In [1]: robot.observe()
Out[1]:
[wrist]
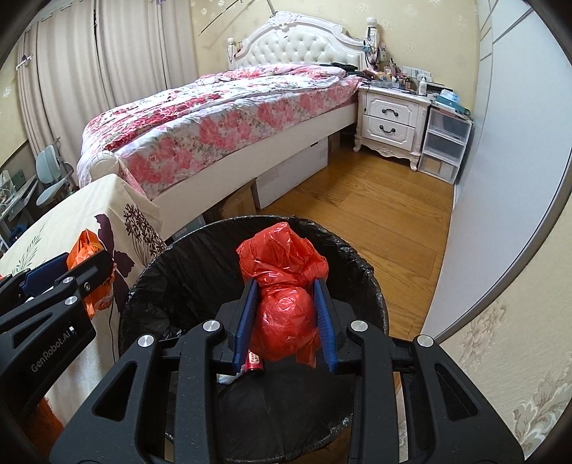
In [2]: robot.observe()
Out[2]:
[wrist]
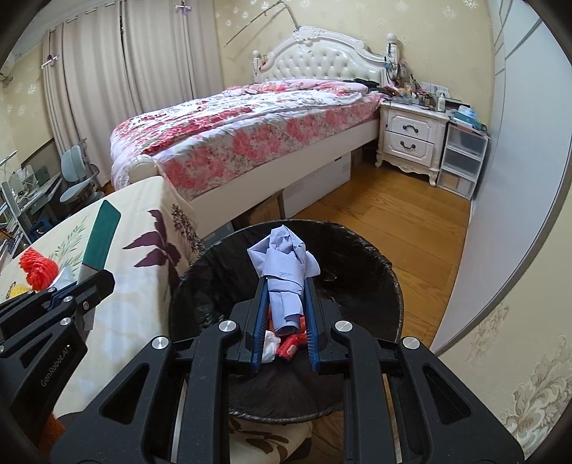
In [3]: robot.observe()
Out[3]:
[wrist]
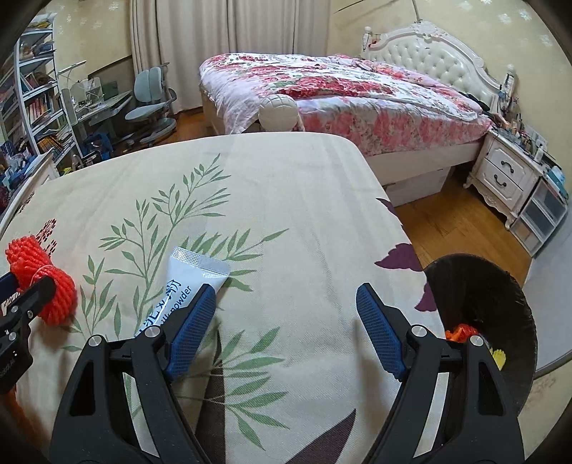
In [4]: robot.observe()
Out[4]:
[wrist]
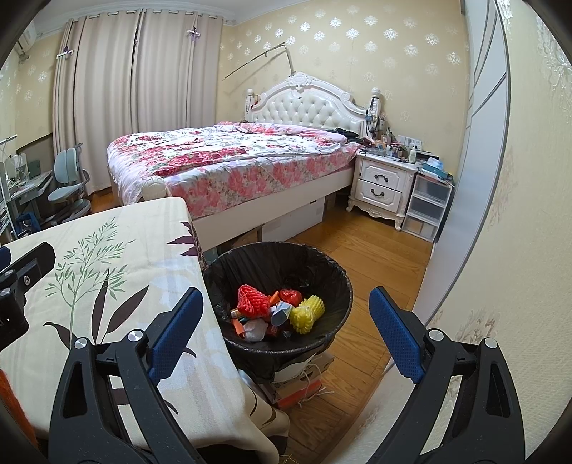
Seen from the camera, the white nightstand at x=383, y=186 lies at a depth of 1690 mm.
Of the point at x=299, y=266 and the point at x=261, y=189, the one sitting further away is the point at x=261, y=189.
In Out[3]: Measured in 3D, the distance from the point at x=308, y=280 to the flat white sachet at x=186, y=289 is 77 mm.
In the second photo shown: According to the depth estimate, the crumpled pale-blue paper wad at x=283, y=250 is 126 mm from the camera.
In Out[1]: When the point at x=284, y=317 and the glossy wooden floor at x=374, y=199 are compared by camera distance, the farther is the glossy wooden floor at x=374, y=199.
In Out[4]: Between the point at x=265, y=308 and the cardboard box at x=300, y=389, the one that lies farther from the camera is the cardboard box at x=300, y=389.
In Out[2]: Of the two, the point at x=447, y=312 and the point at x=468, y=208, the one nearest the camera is the point at x=447, y=312.
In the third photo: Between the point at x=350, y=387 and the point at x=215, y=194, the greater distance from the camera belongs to the point at x=215, y=194.
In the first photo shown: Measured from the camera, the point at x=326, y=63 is 1583 mm away.
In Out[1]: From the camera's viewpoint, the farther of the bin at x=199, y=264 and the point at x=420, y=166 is the point at x=420, y=166.
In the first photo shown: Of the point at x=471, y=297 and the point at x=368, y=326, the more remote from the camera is the point at x=471, y=297.
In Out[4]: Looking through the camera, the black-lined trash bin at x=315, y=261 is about 464 mm away.
